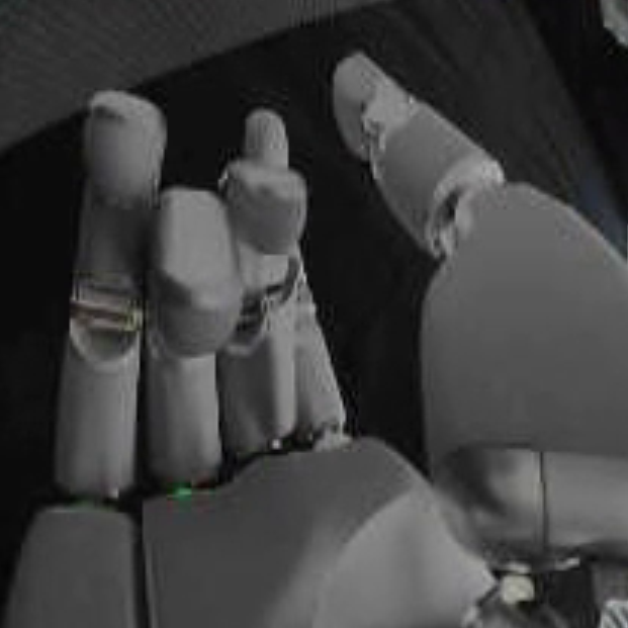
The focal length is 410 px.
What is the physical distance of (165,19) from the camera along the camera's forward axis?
252 millimetres

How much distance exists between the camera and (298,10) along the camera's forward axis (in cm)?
40.6

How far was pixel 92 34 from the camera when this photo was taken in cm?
20.9

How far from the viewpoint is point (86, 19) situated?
0.635ft

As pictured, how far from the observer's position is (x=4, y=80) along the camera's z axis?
0.18 meters

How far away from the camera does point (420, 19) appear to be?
121.6 cm

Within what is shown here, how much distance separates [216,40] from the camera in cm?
33.9
